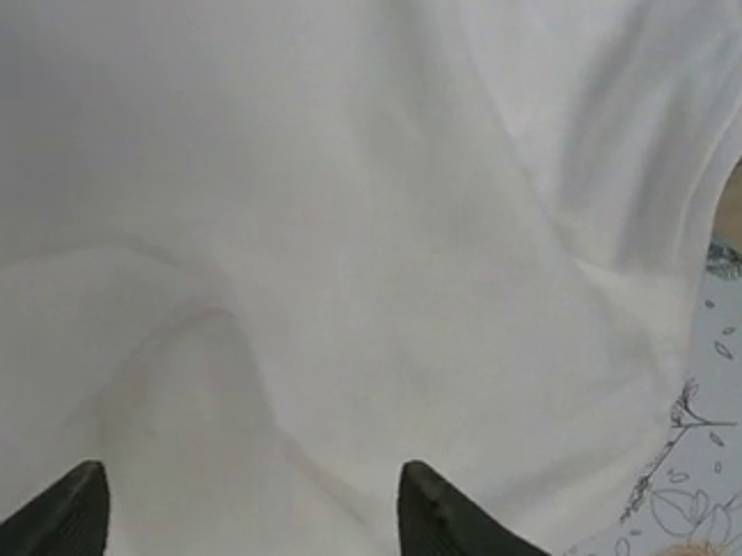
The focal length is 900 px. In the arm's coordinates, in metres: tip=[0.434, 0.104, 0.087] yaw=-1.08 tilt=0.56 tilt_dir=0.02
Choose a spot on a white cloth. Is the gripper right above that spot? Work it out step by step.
White cloth: at (328, 126)
Where the gripper would land: (172, 337)
Error right in the image ≈ 0.037 m
Error up in the image ≈ 0.047 m
Image right, in the arm's axes = (cos(yaw), sin(yaw)) = (cos(-1.08), sin(-1.08)) = (0.471, -0.882)
Image up, in the arm's axes = (-sin(yaw), cos(yaw)) = (0.882, 0.471)
Move = error right * image right + error up * image up = 0.037 * (0.471, -0.882) + 0.047 * (0.882, 0.471) = (0.059, -0.010) m
Target = tip + move = (0.434, 0.104) + (0.059, -0.010) = (0.493, 0.094) m
Length of the move = sqrt(0.059^2 + (-0.010)^2) = 0.060 m
Lined up (within 0.02 m)? 0.060 >= 0.02, so no
